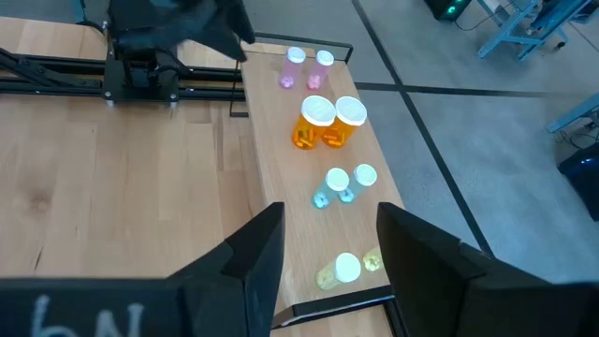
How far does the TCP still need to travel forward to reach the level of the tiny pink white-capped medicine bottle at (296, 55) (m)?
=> 0.380 m
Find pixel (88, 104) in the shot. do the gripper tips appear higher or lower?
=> lower
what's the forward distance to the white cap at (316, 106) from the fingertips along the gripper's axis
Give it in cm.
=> 30.1 cm
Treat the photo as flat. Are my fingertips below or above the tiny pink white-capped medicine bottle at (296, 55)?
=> below
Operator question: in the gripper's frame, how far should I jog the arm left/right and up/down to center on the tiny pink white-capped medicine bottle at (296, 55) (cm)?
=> left: 1.6 cm, up: 5.4 cm
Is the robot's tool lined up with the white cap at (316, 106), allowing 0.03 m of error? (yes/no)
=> yes
